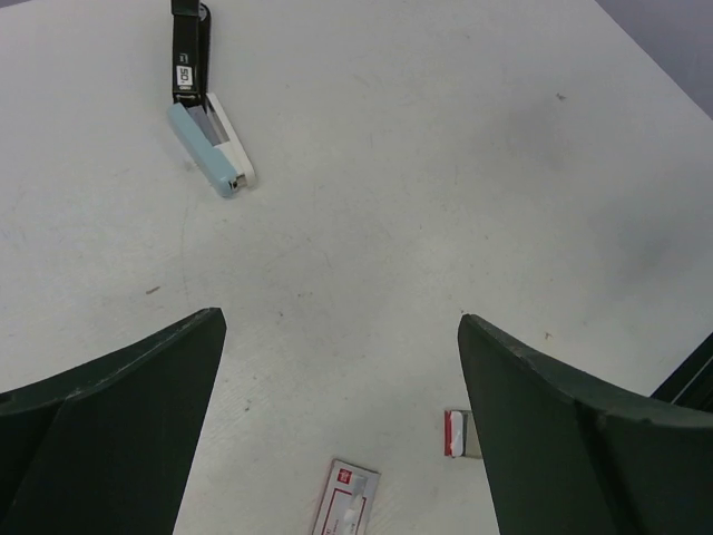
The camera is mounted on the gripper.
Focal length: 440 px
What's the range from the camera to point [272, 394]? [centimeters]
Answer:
37.0
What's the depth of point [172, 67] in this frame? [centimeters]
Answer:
41.8
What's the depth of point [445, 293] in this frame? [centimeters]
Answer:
43.0
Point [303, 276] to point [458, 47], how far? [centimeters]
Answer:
36.6
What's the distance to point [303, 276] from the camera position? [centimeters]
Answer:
41.0
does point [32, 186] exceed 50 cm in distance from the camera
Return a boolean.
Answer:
false
